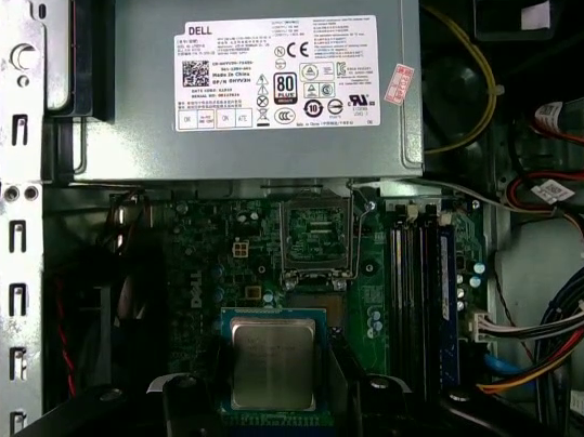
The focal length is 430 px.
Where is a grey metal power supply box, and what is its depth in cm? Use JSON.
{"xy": [249, 69], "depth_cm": 16.3}
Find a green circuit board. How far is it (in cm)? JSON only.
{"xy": [229, 264], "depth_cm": 30.1}
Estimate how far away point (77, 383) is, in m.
0.158
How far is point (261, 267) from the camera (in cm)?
29.9
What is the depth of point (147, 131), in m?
0.164
